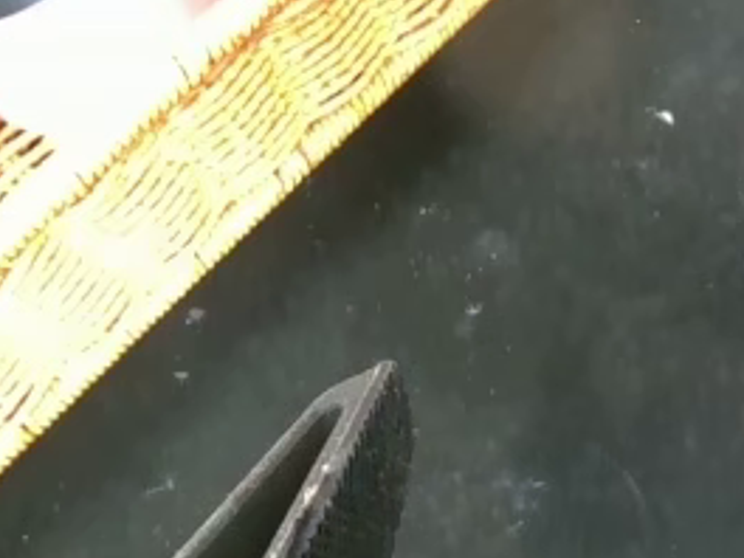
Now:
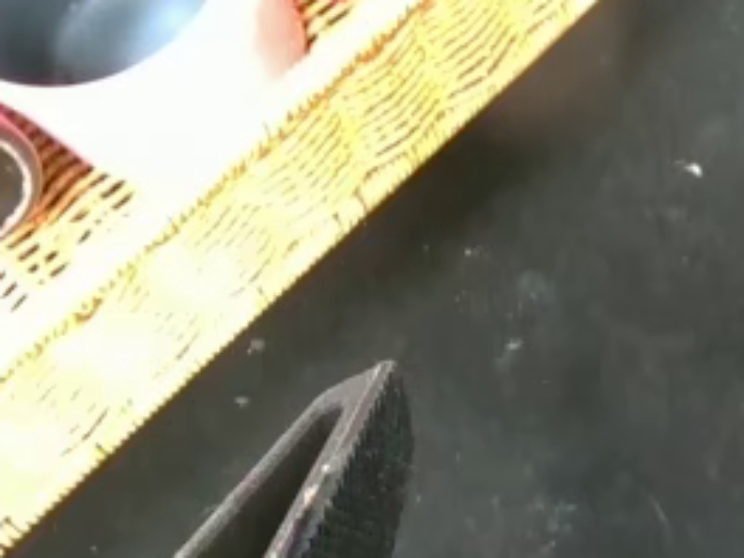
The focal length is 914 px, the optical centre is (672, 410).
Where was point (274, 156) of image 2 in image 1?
[199, 106]
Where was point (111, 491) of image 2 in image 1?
[42, 475]
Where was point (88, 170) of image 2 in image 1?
[1, 125]
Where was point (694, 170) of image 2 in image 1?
[666, 118]
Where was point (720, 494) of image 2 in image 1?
[697, 467]
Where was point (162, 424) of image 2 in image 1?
[95, 401]
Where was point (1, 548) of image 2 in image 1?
out of view
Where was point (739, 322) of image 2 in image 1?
[716, 282]
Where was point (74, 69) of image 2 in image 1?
out of view
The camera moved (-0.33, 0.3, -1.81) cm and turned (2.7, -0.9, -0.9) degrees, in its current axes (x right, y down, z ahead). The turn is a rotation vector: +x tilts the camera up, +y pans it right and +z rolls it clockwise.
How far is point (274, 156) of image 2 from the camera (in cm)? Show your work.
Same point in image 1: (199, 106)
Lens distortion: small
With the camera's turn undone = (199, 106) rotated by (-2.7, 0.9, 0.9) degrees = (228, 148)
Parallax in x = 228 - 274 = -46 px
Pixels from centre = 228 - 672 = -444 px
Depth = (focal length * move right - pixels from centre * move ahead) / parallax = (914 * (-0.33) - (-444) * (-1.81)) / (-46) = (-301.62 - 803.64) / (-46) = -1105.26 / (-46) = 24.0 cm
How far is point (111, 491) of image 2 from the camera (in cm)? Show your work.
Same point in image 1: (42, 475)
Lens distortion: too large to triangulate
Depth by eye: about 26.9 cm
